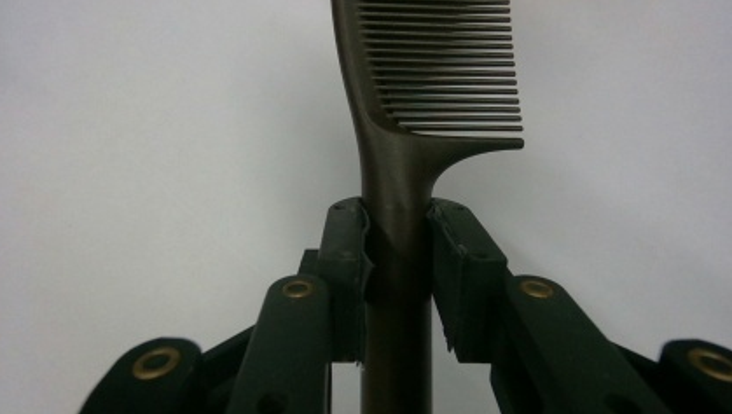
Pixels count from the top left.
the point at (163,303) camera distance: 15.9cm.
the point at (103,220) z distance from camera: 17.1cm.
spatial distance the teeth at (444,69) to the point at (117,137): 17.0cm.
